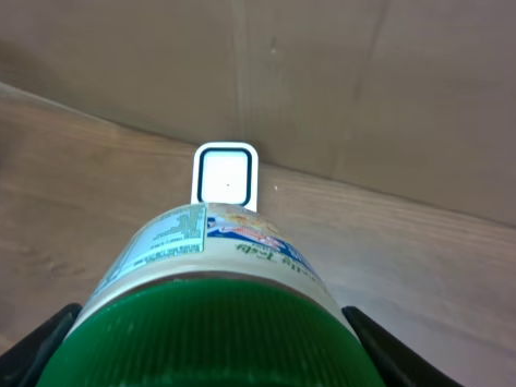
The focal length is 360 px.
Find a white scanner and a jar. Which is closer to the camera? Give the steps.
White scanner: pixel (225, 177), depth ≈ 47.7 cm
Jar: pixel (215, 317), depth ≈ 6.3 cm
Depths: 6.3 < 47.7
Closer to the camera: jar
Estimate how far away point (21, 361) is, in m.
0.063
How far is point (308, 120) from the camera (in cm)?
45.5
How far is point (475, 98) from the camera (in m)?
0.335
